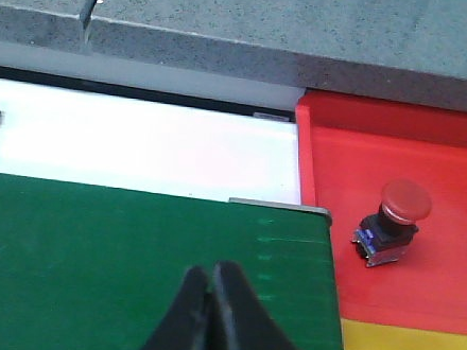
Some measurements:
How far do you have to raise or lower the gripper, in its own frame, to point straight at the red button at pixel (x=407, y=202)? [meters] 0.097m down
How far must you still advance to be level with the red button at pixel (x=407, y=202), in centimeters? 26.5cm
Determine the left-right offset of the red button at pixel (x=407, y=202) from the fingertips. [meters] 0.145m right
